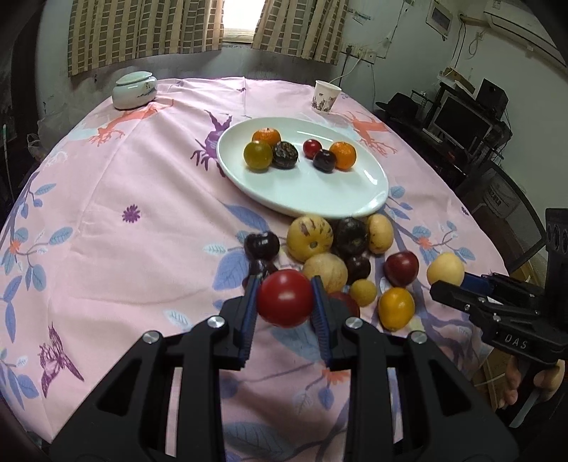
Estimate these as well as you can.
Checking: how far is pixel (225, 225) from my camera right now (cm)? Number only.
23
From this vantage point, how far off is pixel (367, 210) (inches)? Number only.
9
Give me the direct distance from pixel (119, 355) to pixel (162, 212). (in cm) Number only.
16
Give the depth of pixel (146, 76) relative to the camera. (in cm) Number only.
39
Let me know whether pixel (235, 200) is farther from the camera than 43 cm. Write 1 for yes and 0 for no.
0
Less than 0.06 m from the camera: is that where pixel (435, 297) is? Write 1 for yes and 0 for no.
0
